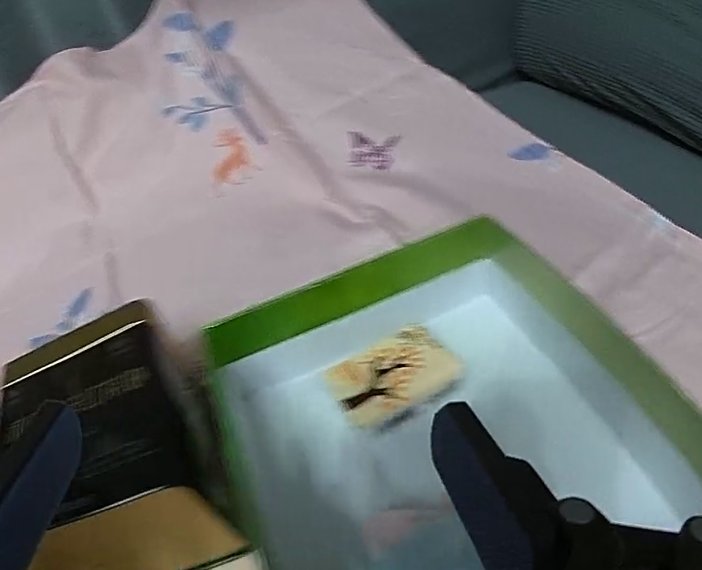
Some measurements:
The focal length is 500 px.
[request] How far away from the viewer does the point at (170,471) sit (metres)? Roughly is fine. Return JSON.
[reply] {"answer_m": 0.20}
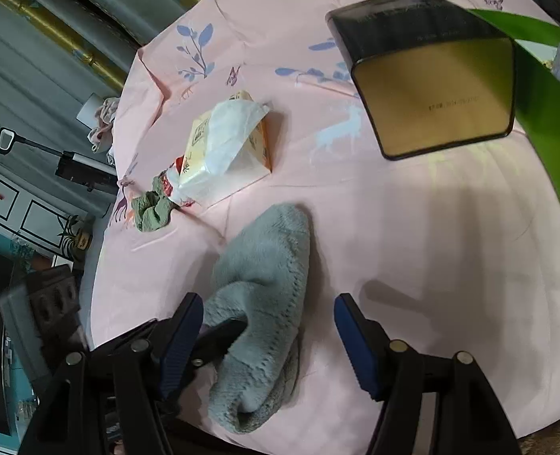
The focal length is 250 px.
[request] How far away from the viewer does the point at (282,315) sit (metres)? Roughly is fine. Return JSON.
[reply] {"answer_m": 0.14}
